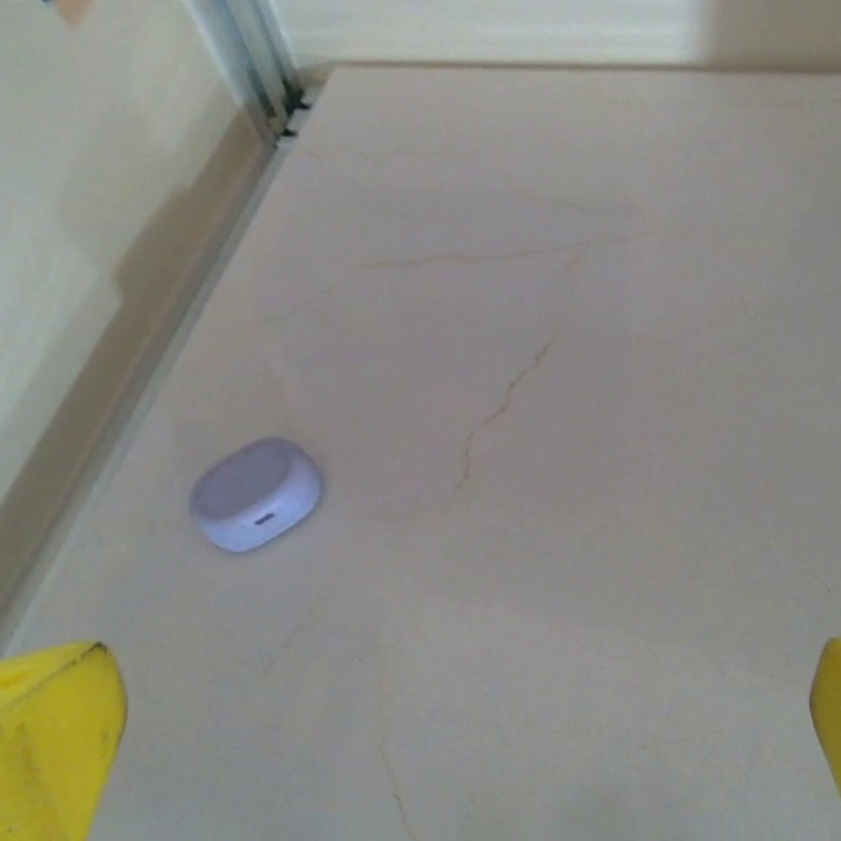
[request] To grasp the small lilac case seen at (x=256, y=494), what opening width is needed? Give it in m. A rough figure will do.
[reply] Roughly 0.06 metres.
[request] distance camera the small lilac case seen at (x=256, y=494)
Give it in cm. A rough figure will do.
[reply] Roughly 31 centimetres.
